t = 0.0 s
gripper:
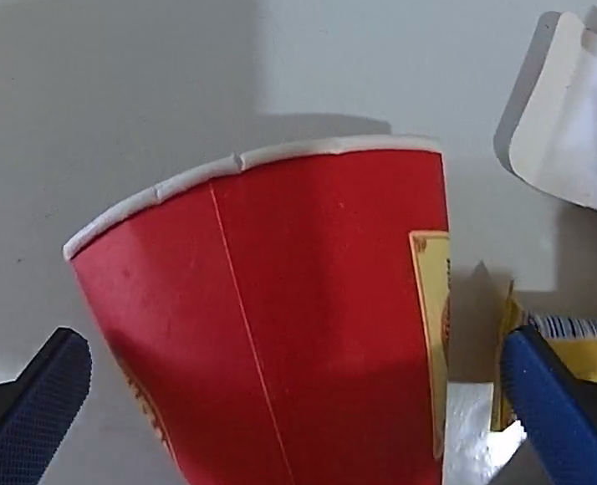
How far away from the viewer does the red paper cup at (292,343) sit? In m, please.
0.092m
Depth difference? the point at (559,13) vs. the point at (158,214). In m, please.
0.036m
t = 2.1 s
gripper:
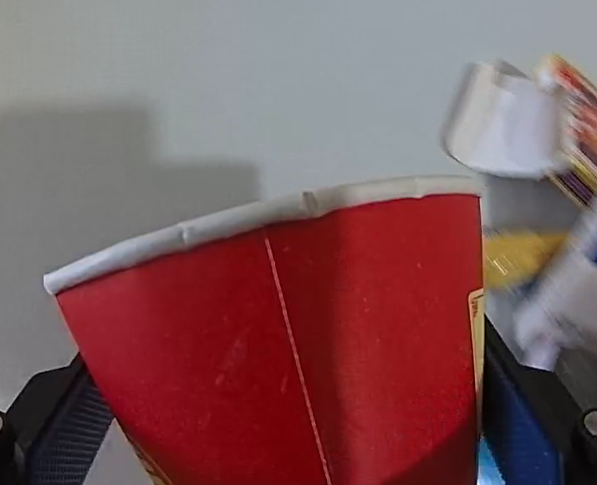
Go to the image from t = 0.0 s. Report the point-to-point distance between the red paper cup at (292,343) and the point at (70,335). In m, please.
0.051m
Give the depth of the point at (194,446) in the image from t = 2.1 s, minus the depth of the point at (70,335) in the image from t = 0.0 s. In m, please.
-0.030m
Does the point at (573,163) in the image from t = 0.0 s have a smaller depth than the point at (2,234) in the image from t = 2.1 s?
Yes
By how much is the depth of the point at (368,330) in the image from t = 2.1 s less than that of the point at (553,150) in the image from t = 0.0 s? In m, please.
0.059m
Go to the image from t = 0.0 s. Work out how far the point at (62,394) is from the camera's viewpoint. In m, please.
0.098m
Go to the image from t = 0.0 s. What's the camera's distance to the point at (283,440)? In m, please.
0.089m
